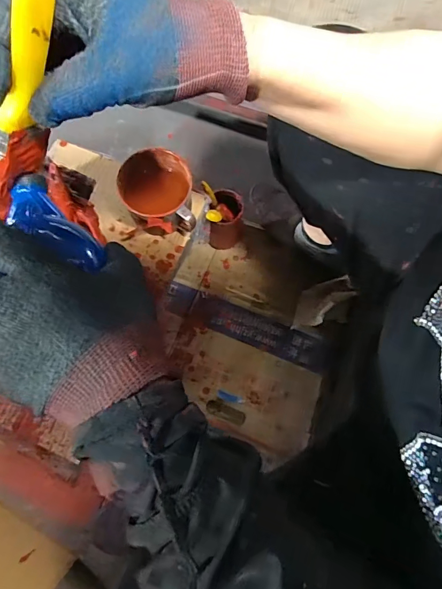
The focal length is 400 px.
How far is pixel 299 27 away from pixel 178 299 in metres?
0.570

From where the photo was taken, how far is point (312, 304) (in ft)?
2.447

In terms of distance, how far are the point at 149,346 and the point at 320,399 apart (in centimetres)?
55.6

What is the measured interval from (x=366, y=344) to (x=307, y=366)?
119mm

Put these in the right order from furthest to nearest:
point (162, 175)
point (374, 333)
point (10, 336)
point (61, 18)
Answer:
point (374, 333)
point (162, 175)
point (10, 336)
point (61, 18)

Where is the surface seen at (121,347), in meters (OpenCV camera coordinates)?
(-0.055, 0.029, 0.221)

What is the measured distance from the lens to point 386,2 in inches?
32.76

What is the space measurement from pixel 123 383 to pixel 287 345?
0.562 meters

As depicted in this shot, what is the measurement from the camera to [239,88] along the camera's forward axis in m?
0.228

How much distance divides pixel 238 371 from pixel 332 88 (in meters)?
0.556

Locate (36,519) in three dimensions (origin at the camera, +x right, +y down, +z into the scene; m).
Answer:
(-0.310, 0.376, 0.691)

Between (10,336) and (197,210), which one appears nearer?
(10,336)

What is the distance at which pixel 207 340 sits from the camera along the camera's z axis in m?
0.747

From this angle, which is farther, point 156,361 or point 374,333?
point 374,333

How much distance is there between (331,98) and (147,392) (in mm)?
222

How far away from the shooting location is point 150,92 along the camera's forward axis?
20.3 cm

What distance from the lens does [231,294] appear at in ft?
2.509

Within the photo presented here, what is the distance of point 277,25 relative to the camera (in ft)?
0.762

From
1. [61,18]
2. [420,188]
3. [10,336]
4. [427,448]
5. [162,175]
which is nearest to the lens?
[61,18]

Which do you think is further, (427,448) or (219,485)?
(427,448)

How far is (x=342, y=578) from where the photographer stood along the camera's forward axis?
9.11 inches

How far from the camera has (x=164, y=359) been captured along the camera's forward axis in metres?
0.230

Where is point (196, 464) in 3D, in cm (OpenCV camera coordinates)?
(-1.3, 8.6, 20.9)
